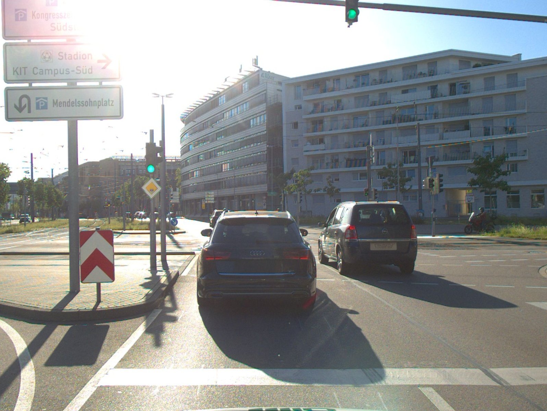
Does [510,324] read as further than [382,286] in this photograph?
No

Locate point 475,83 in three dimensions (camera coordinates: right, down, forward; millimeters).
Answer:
(26931, -15576, 74162)

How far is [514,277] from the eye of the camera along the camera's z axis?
11.8m

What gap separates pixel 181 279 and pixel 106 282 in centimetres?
360

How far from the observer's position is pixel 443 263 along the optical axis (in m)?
14.6

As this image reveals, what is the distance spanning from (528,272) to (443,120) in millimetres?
65630

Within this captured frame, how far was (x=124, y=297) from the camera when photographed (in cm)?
868

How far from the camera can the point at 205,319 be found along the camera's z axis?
7.67 meters

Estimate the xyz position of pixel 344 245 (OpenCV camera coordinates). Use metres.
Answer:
(1.65, 0.88, 12.84)

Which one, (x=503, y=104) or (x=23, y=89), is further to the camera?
(x=503, y=104)

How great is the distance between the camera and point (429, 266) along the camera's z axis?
14.1 meters

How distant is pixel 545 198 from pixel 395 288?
66496 millimetres

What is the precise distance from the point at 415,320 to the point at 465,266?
700 centimetres

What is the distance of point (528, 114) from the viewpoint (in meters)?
69.4

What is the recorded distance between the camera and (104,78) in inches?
365

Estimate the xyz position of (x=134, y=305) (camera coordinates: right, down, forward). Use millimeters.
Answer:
(-2029, 1387, 8041)

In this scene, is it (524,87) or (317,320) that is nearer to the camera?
(317,320)

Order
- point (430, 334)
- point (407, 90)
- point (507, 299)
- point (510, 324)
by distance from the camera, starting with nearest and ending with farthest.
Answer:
point (430, 334), point (510, 324), point (507, 299), point (407, 90)

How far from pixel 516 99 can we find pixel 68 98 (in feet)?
232

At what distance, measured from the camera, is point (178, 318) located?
7716mm

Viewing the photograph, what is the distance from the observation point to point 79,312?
25.3 ft

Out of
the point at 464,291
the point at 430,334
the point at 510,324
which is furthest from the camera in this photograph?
the point at 464,291

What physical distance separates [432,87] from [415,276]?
7040 cm
